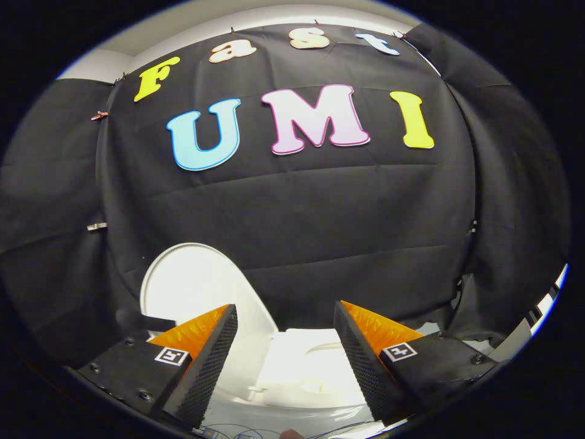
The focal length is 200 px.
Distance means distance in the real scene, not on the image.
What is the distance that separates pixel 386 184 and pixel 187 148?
2.620 ft

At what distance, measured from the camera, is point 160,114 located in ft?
2.124

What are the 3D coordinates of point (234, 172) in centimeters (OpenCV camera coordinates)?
(-21.2, -20.0, 70.2)

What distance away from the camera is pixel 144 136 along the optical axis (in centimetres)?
66.6

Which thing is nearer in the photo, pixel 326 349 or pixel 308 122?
pixel 326 349

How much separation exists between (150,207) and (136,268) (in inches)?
15.40

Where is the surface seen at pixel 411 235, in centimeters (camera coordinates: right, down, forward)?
(49.6, 6.9, 72.9)

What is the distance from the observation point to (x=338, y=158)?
0.688 metres

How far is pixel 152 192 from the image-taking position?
70.9 centimetres

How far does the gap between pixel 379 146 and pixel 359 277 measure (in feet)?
1.994

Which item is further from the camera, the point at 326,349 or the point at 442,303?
the point at 442,303

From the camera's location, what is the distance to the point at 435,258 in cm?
74.6

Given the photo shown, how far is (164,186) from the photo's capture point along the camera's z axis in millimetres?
704

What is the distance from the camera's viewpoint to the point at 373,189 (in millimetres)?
704

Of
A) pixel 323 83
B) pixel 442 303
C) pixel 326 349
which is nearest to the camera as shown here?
pixel 326 349

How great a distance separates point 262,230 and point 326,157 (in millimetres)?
388

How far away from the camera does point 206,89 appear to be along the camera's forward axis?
63.1 centimetres

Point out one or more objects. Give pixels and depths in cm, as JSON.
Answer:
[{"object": "black cloth wall", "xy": [317, 207], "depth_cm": 72.2}]
